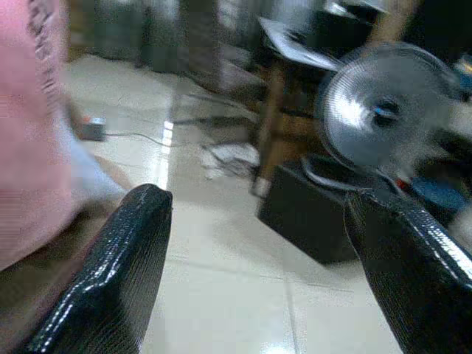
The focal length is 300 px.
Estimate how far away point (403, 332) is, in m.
0.073
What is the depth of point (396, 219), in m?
0.074
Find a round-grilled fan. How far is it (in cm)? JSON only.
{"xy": [380, 103], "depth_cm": 101.2}
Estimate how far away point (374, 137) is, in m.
1.040
